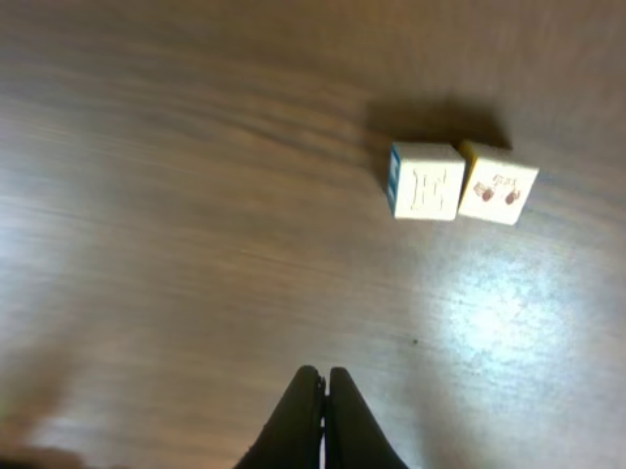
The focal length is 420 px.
State how much farther from the camera pixel column 194, row 390 is than pixel column 403, row 138. A rough figure will do.

0.09 metres

How far does the camera sit from pixel column 127, row 275? A rough figure will do.

0.27 metres

I'd like to know which is nearer the camera: pixel column 71, row 103 or pixel column 125, row 338.

pixel column 71, row 103

What is the depth value of pixel column 423, row 397? A rough figure will do.

0.31 metres

